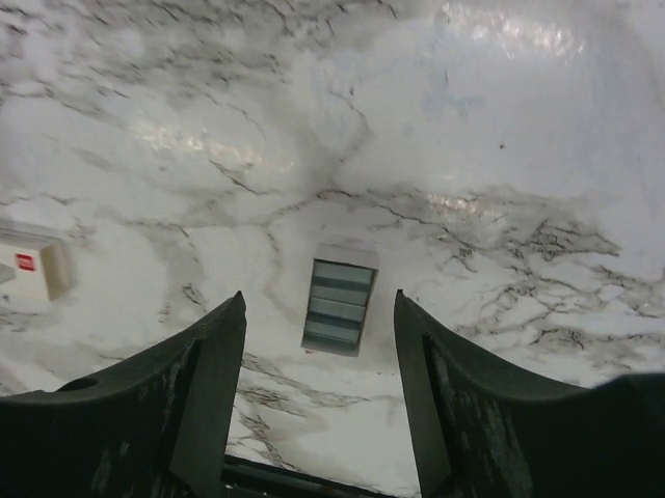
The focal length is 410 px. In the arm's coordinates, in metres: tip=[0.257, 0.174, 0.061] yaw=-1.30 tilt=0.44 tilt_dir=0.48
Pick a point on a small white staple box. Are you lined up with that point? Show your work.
Small white staple box: pixel (33, 269)
Spot straight below the gripper: (331, 249)
Error right in the image ≈ -0.142 m
Error up in the image ≈ -0.008 m
Image right, in the arm's axes = (cos(yaw), sin(yaw)) = (cos(-1.30), sin(-1.30)) = (0.267, -0.964)
Image up, in the arm's axes = (-sin(yaw), cos(yaw)) = (0.964, 0.267)
Move = error right * image right + error up * image up = -0.142 * (0.267, -0.964) + (-0.008) * (0.964, 0.267) = (-0.046, 0.135) m
Goal = tip + move = (0.257, 0.174) + (-0.046, 0.135) = (0.211, 0.309) m
Length of the move = sqrt((-0.046)^2 + 0.135^2) = 0.143 m
Lined up (within 0.02 m)? 0.143 >= 0.02, so no
